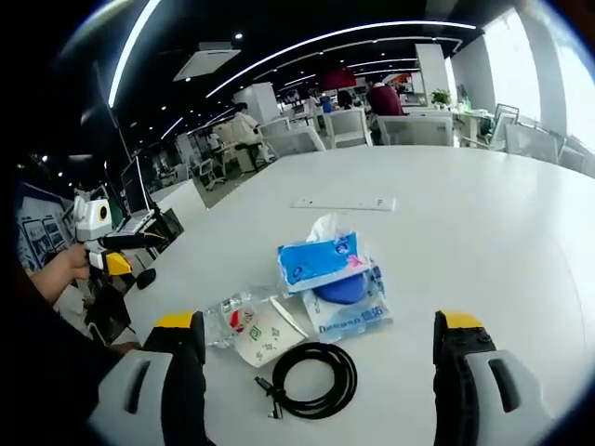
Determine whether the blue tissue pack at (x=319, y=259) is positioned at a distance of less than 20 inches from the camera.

yes

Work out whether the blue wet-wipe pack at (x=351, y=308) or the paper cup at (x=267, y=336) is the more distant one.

The blue wet-wipe pack is farther.

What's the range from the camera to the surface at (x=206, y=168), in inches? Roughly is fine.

It's about 167 inches away.

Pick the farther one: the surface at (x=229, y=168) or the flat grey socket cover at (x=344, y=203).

The surface at (x=229, y=168) lies farther out.

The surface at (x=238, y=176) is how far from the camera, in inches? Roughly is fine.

Somewhere near 167 inches.

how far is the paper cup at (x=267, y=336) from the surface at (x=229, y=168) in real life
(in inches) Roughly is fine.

Roughly 196 inches in a straight line.

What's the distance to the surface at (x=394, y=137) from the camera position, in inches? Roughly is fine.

About 40 inches from the camera.

